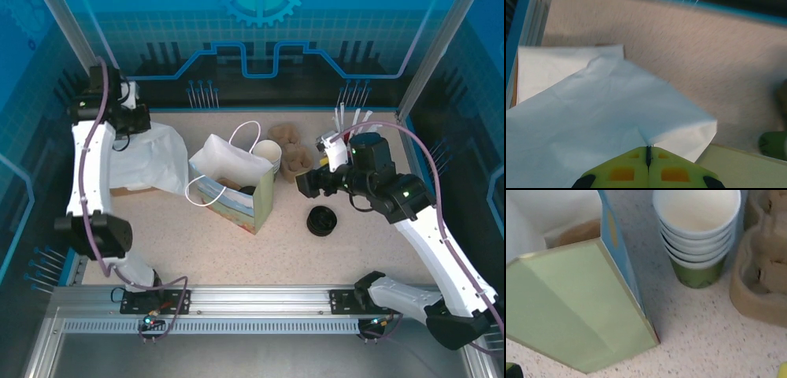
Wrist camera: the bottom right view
Along the approach vector, what's the offset from the TCP to the brown cardboard cup holder at [786, 249]? Use cm.
That'd be 26.6 cm.
Tell me the sideways distance I'd have to cover to line up with the brown cardboard cup holder at [786, 249]. Use cm.
16.9 cm to the right, roughly.
